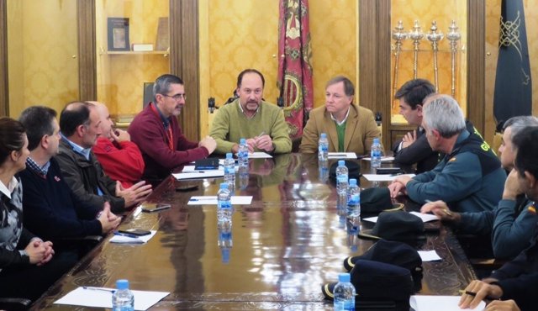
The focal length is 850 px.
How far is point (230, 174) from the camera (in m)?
4.676
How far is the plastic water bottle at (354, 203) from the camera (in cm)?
349.8
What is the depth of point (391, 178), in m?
4.793
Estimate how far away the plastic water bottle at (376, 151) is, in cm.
552.0
